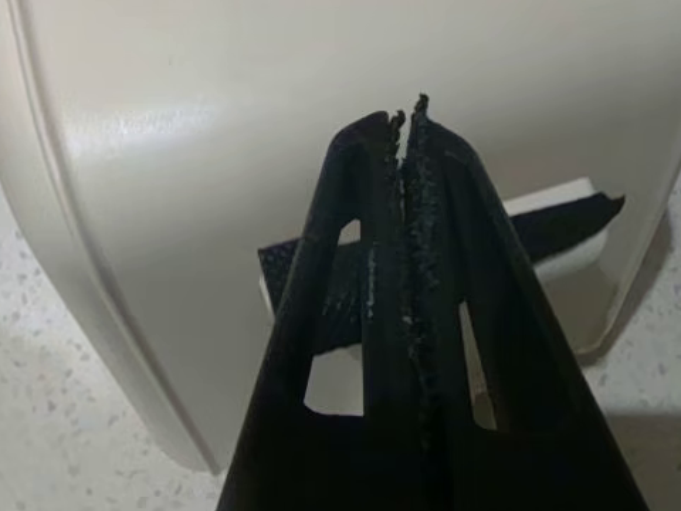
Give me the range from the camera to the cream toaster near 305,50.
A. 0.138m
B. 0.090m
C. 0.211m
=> A
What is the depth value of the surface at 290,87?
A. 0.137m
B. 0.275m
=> A
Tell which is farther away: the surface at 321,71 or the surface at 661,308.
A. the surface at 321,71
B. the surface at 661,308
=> B
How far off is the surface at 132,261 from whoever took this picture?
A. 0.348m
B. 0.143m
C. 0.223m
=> B
